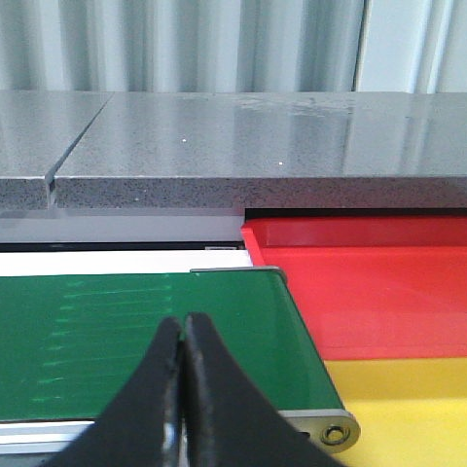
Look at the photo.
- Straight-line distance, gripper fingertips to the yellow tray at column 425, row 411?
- roughly 30.1 centimeters
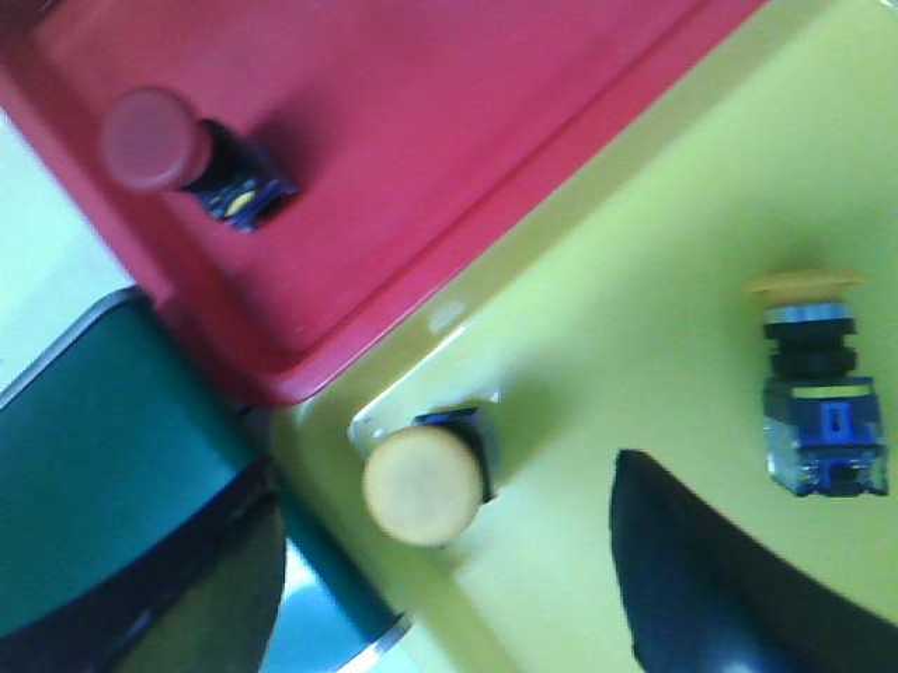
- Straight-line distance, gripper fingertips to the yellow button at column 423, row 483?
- roughly 10.2 centimeters
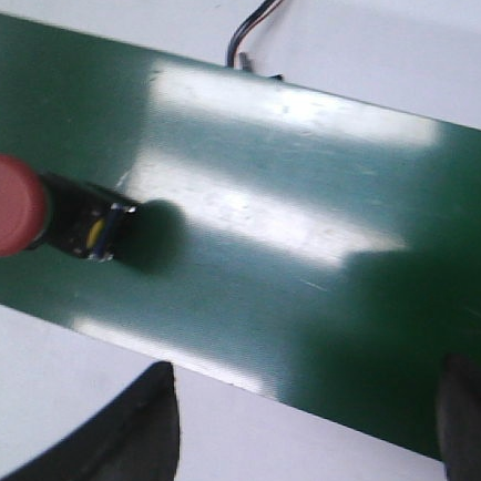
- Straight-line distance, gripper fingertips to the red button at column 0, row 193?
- roughly 14.2 centimeters
